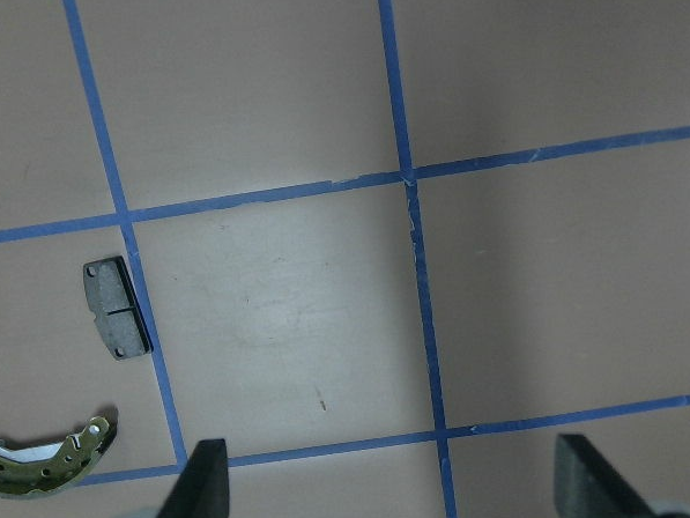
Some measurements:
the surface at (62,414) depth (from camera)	49 centimetres
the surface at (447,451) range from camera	50 centimetres
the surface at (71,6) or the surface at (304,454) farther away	the surface at (304,454)
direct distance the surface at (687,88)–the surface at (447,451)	37 centimetres
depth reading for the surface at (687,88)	42 centimetres
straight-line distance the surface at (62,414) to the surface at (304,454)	22 centimetres
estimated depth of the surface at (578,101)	42 centimetres
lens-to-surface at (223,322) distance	47 centimetres
